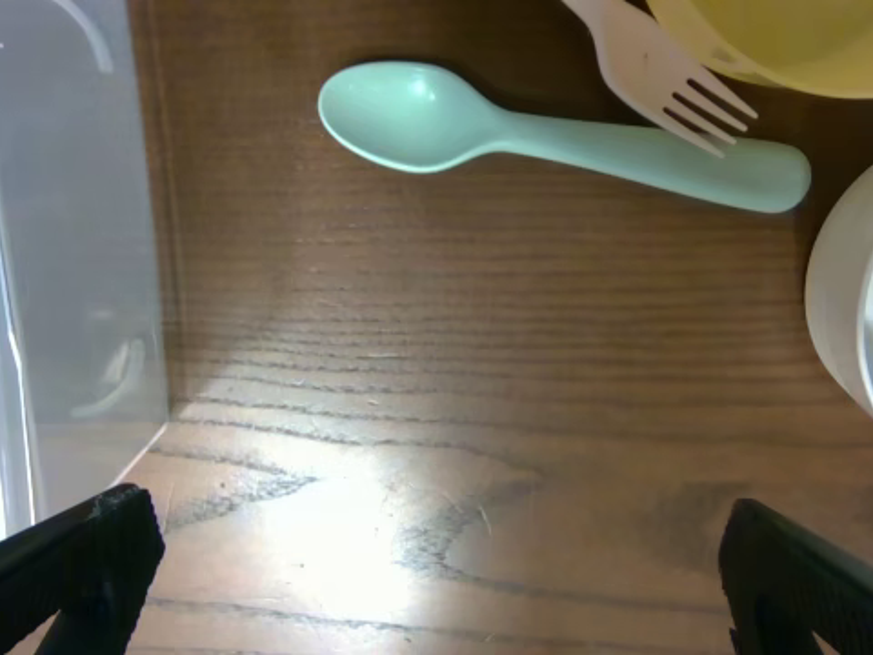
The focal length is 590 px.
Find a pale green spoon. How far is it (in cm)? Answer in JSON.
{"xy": [406, 111], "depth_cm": 18.5}
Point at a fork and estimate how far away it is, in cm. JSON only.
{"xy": [648, 70], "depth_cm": 18.6}
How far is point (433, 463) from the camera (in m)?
0.221
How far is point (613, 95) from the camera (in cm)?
19.1
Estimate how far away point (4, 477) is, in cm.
22.3
